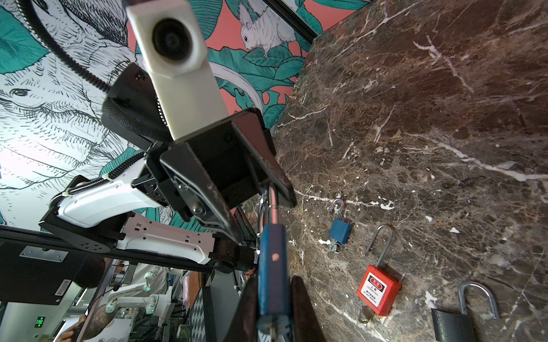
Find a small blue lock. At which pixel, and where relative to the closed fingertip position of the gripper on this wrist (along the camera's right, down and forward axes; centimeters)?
(340,230), offset (12.5, 4.0, 25.2)

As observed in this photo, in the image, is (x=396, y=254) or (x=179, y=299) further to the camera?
(x=179, y=299)

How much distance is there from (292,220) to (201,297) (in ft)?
1.744

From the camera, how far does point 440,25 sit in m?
0.327

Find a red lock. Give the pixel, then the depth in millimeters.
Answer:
[378, 288], 256 millimeters

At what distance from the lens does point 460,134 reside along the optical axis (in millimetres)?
253

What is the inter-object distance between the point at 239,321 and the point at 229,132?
4.86 inches

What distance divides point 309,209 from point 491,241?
0.288m

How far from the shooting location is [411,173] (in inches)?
11.34

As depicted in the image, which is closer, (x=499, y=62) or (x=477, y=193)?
(x=477, y=193)

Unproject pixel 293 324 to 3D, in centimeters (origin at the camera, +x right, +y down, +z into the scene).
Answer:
(0.7, 4.5, 6.2)

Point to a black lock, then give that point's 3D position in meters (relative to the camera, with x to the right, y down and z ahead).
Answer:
(454, 325), at (0.185, 0.140, 0.193)

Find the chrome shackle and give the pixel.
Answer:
(272,201)

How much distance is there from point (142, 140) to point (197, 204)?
0.125 metres

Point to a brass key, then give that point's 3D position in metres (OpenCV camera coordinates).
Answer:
[364, 315], at (0.133, 0.184, 0.273)

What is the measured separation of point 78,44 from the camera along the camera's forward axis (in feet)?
1.794

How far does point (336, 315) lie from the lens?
0.312m

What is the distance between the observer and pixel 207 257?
1.543 feet

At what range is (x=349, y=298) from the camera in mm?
304

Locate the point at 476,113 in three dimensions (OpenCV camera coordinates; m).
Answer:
(0.263, -0.078, 0.246)

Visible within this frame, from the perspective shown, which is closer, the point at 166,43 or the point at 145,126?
the point at 166,43

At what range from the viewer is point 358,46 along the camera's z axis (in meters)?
0.500
